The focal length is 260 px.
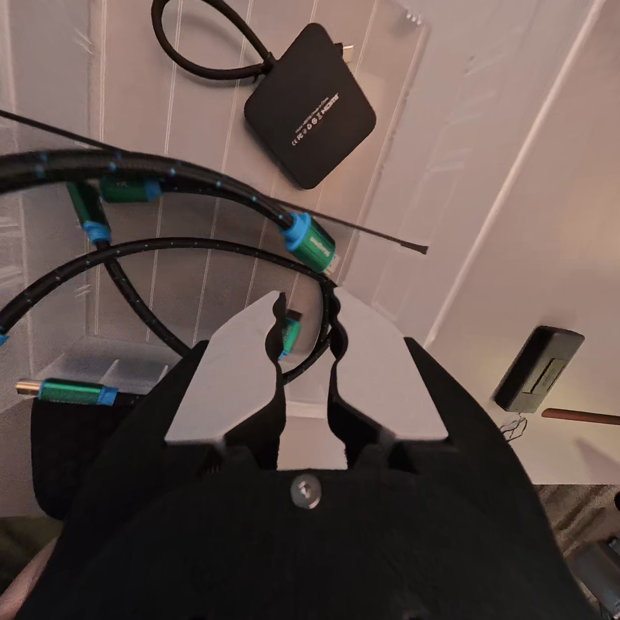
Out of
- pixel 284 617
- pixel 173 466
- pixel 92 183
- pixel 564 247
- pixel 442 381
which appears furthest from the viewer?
pixel 564 247

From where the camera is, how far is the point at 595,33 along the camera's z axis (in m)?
0.189

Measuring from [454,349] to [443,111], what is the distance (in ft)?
0.727

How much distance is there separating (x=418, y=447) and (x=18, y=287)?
0.190 meters

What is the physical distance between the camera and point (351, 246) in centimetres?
21.2

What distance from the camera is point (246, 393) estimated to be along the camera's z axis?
2.93 inches

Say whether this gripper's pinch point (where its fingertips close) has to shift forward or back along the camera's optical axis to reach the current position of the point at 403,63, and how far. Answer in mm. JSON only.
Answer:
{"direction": "forward", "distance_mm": 27}

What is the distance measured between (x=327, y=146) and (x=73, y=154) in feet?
0.420

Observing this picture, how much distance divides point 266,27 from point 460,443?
0.734 ft

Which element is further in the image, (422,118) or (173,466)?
(422,118)

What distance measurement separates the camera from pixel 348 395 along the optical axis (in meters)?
0.074

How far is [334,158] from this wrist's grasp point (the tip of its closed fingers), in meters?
0.094

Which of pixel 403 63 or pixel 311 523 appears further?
pixel 403 63

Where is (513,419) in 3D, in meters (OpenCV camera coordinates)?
(0.315, 0.170, 0.402)

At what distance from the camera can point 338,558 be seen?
42 mm

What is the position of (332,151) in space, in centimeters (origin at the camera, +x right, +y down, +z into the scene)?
(1.4, -10.0, 16.5)

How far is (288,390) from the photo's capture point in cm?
21.6

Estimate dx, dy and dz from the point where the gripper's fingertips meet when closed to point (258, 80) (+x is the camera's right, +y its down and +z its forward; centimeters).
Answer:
(-3.0, -13.3, 1.5)

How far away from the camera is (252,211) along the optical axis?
187 mm

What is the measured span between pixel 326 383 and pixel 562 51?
0.230 meters

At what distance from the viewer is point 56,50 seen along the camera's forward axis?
12.1 cm

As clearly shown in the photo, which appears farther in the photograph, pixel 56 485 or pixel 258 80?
pixel 56 485

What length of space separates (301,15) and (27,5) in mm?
129

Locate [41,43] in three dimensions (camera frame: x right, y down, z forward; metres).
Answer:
(-0.117, -0.116, 0.113)

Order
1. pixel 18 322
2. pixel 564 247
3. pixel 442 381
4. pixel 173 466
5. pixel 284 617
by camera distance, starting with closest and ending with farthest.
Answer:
pixel 284 617 → pixel 173 466 → pixel 442 381 → pixel 18 322 → pixel 564 247

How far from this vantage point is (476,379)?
30.9cm

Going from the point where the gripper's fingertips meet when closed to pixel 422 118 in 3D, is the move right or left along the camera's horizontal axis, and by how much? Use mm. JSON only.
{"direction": "right", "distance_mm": 72}
